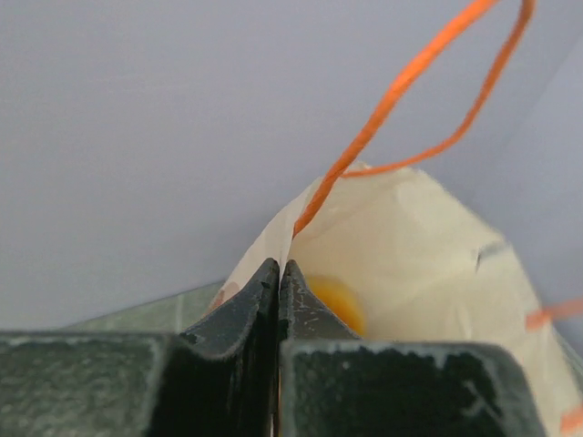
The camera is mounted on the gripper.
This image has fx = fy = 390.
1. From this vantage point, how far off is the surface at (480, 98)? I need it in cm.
50.3 cm
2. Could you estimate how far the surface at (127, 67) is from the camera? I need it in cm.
29.7 cm
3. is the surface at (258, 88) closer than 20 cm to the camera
no
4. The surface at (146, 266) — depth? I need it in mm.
475 mm
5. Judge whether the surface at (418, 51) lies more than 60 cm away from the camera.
no
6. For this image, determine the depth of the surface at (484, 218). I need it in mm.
694 mm
